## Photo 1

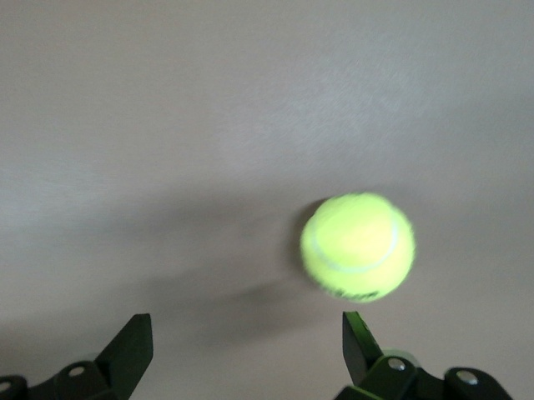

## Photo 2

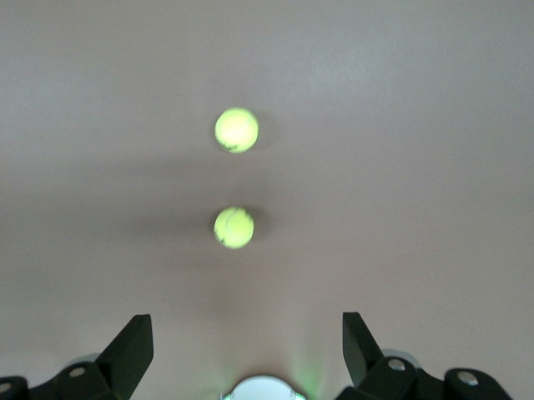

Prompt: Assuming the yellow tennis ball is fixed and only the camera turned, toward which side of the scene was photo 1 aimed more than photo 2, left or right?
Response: Left

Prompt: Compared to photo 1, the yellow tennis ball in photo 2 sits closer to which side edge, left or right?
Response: Left

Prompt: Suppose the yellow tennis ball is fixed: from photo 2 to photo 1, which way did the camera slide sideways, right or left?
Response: Left

